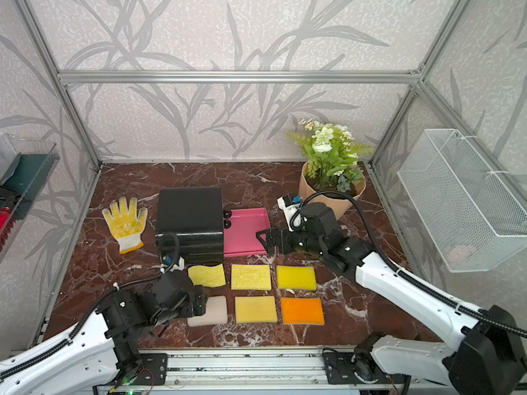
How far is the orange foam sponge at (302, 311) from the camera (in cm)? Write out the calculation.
Edge pixels: (282, 311), (323, 311)
Actual size ~ 11.8 cm
Size in pixels = 323 - 282 = 41 px
Focal length ~ 290 px
Distance = focal length * actual size / size in pixels = 290 * 11.8 / 41 = 83.5 cm
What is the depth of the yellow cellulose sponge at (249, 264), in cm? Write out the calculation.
Edge pixels: (230, 264), (268, 264)
Actual size ~ 11.9 cm
Size in pixels = 268 - 230 = 38 px
Distance = focal length * actual size / size in pixels = 290 * 11.9 / 38 = 90.8 cm
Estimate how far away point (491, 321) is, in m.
0.411
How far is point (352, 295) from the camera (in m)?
0.881
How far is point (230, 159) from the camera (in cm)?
127.0
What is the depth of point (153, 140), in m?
1.192
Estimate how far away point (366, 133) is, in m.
1.172
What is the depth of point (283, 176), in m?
1.187
